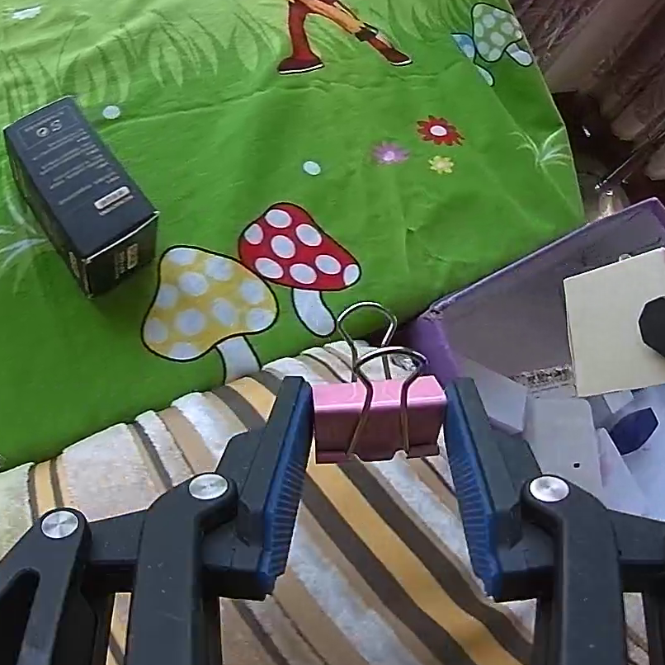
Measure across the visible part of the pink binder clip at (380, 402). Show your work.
True size ≈ 3.0 cm
Opposite edges: (314, 406), (446, 400)
Size in the image = √((446 − 314)² + (406 − 400)²) = 132 px
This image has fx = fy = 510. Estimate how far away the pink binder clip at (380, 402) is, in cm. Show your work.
Distance from the camera = focal length × true size / size in the image = 510 × 3.0 / 132 = 11.6 cm
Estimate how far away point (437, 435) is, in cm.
11.6
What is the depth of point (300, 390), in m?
0.11
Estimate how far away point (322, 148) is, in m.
0.30
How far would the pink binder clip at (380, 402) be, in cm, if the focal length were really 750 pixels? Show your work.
Distance from the camera = focal length × true size / size in the image = 750 × 3.0 / 132 = 17.0 cm
